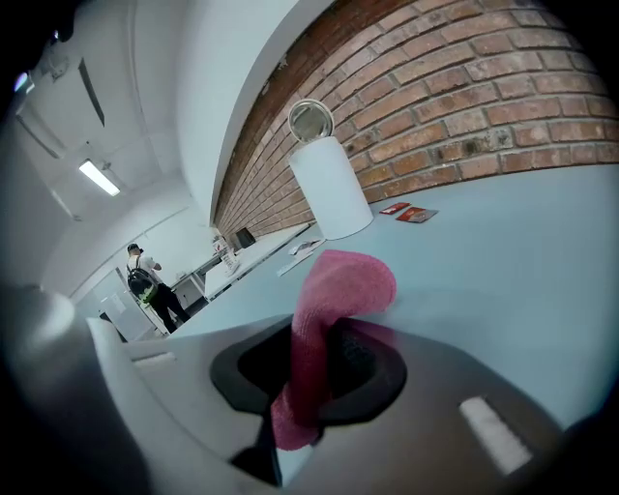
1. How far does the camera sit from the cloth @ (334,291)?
It's 3.5 in away.
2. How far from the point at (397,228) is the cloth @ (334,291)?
roughly 8.5 in
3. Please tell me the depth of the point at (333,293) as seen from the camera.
It's about 3.4 in away.
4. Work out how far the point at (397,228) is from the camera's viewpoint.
The camera is 9.5 in from the point at (397,228).
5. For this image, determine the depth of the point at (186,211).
It's roughly 110.9 in from the lens.
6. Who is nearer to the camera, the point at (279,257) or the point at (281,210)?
Going with the point at (279,257).
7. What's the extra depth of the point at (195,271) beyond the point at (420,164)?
Depth difference is 87.9 in.
